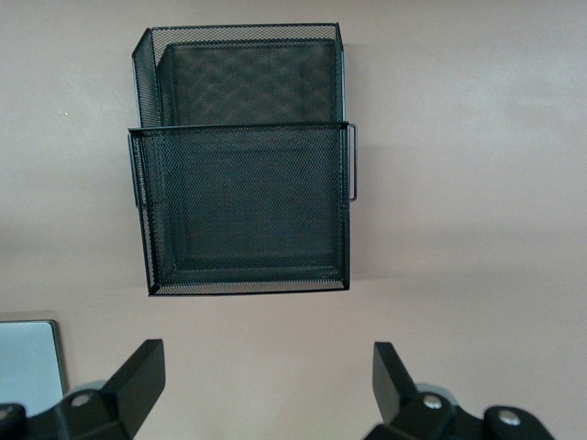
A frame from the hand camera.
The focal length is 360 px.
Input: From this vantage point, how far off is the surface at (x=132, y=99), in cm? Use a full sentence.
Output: From the lens, the surface at (x=132, y=99) is about 53.4 cm away.
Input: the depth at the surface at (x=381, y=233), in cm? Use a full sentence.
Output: The distance between the camera and the surface at (x=381, y=233) comes out to 57.3 cm.
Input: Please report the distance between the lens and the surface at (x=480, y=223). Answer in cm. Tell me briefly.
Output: The surface at (x=480, y=223) sits 57.1 cm from the camera.
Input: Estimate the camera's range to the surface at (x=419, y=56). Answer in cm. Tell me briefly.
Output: The scene depth at the surface at (x=419, y=56) is 52.6 cm.
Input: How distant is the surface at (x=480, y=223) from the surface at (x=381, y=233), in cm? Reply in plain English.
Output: Straight-line distance, the surface at (x=381, y=233) to the surface at (x=480, y=223): 16.1 cm.
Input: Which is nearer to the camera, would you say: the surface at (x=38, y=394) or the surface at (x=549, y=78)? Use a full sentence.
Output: Of the two, the surface at (x=38, y=394) and the surface at (x=549, y=78), the one nearest the camera is the surface at (x=549, y=78).
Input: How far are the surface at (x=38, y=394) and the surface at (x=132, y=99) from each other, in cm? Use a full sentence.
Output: The straight-line distance between the surface at (x=38, y=394) and the surface at (x=132, y=99) is 53.4 cm.
